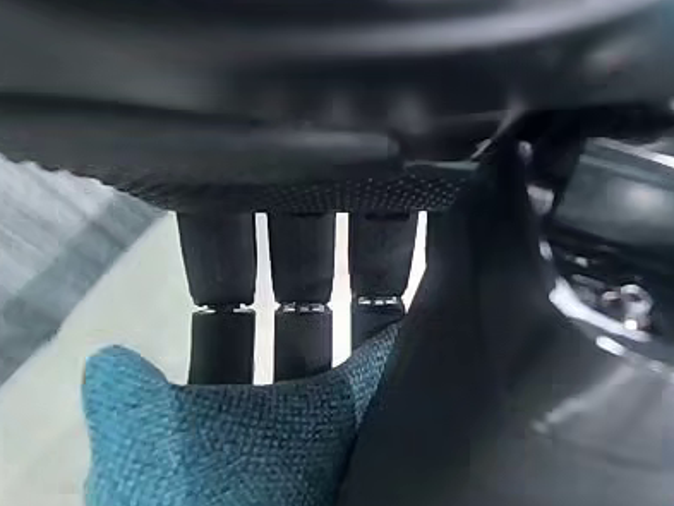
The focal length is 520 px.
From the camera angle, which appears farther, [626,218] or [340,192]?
[340,192]

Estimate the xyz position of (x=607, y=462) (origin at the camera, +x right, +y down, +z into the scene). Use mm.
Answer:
(31, 24, 58)

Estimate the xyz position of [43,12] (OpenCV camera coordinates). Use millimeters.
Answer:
(-27, -22, 50)

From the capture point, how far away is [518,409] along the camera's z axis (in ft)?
0.197

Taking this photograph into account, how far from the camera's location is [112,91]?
58 millimetres

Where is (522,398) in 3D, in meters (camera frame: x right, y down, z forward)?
(0.022, 0.017, 0.060)

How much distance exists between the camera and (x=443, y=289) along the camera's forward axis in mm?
73

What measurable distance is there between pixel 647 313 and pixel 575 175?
0.060ft

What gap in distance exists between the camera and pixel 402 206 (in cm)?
9.4

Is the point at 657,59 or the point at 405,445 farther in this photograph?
the point at 405,445

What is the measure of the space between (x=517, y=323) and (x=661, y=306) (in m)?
0.018

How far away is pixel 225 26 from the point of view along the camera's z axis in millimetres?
51

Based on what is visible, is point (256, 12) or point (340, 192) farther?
point (340, 192)

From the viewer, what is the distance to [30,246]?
0.589 metres

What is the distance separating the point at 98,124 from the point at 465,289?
1.96 inches

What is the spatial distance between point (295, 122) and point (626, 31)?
3.5 centimetres

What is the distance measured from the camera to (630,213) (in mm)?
62

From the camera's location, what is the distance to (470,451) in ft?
0.216

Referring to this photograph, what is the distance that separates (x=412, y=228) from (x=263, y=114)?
81 mm

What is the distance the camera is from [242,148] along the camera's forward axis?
0.220 feet

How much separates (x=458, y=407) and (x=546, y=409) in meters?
0.013
